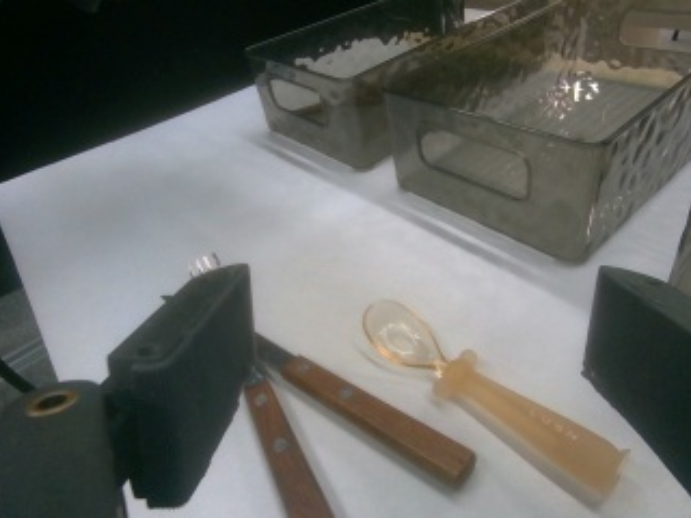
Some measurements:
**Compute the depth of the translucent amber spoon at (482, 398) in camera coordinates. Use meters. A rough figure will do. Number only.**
0.20

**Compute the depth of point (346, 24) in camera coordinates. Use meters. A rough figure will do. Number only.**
0.48

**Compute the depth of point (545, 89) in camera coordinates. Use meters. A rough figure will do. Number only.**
0.43

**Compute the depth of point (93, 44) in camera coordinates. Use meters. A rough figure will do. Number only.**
1.04

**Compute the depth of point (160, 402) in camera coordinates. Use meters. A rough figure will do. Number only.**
0.06

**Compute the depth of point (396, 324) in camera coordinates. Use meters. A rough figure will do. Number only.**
0.25

